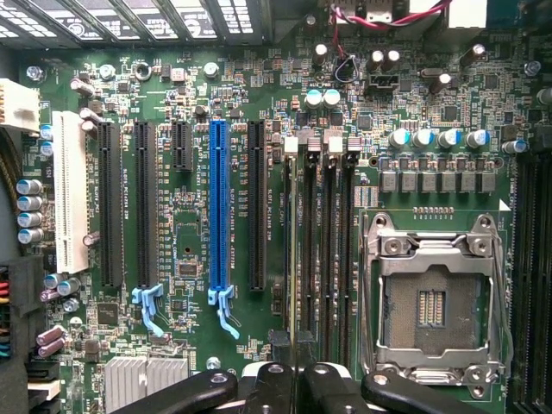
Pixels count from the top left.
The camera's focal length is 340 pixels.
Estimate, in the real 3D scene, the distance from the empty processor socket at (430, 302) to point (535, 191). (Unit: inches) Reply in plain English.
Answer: Measured point to point, the empty processor socket at (430, 302) and point (535, 191) are 3.3 inches apart.
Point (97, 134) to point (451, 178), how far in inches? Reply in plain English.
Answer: A straight line from point (97, 134) to point (451, 178) would be 7.6 inches long.
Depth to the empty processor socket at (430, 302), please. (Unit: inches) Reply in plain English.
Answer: The distance from the camera to the empty processor socket at (430, 302) is 7.4 inches.
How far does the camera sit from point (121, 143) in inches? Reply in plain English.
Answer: Measured from the camera, point (121, 143) is 7.6 inches away.
